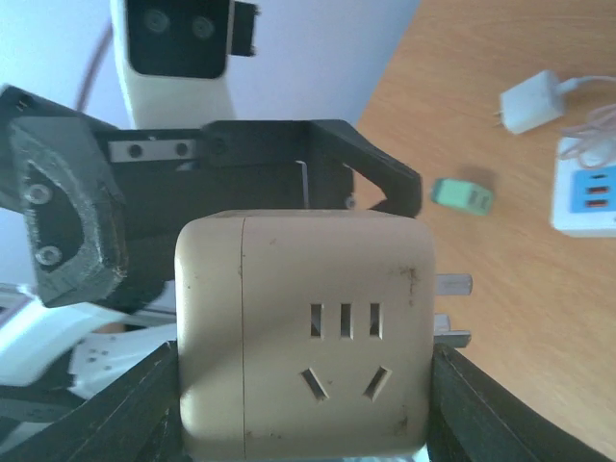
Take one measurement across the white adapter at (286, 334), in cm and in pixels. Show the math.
Actual size ~ 5.5 cm
Endpoints: (178, 338), (432, 330)
Size in pixels = sqrt((432 - 178)**2 + (338 - 330)**2) = 254 px
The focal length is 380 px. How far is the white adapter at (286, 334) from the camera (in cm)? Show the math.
Depth = focal length * actual size / size in pixels = 380 * 5.5 / 254 = 8.2 cm
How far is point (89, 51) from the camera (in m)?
0.505
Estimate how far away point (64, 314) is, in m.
0.314
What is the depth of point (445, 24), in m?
0.498
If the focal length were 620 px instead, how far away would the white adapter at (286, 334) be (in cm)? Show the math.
Depth = focal length * actual size / size in pixels = 620 * 5.5 / 254 = 13.4 cm
